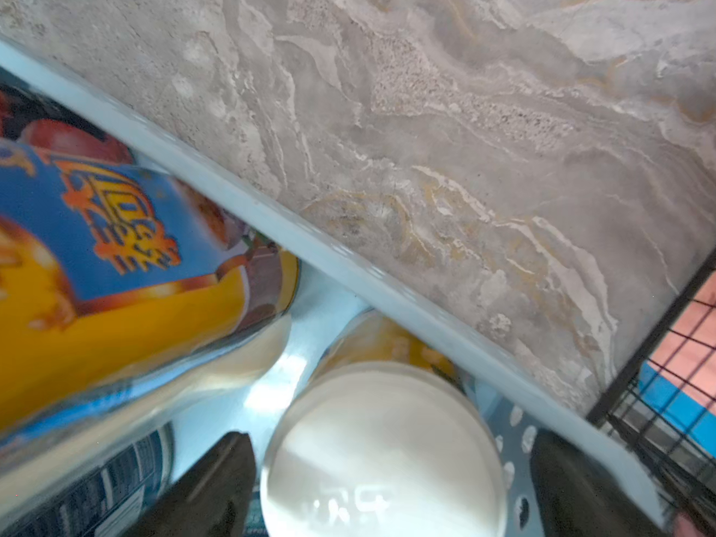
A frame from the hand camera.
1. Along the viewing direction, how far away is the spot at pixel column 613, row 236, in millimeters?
Approximately 146 mm.
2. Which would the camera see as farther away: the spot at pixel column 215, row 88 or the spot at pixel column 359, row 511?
The spot at pixel column 215, row 88.
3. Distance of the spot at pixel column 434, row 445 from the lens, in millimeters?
Approximately 82 mm.
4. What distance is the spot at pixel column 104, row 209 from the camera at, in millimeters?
Approximately 87 mm.
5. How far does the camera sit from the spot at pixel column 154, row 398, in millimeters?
Approximately 97 mm.
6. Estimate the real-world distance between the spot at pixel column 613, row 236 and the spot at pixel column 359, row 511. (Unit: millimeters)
Approximately 140 mm.
